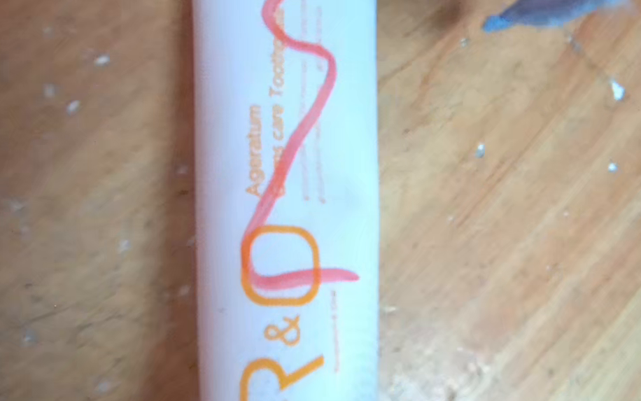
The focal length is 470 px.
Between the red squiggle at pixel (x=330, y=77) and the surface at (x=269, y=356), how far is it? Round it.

It's about 5 centimeters.

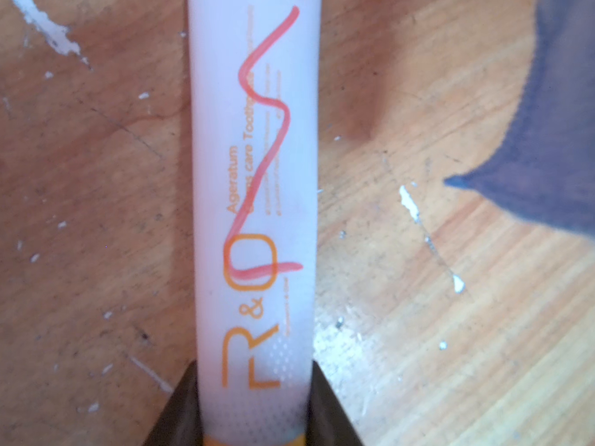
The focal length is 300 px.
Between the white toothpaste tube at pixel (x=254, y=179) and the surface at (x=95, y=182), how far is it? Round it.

It's about 6 centimeters.

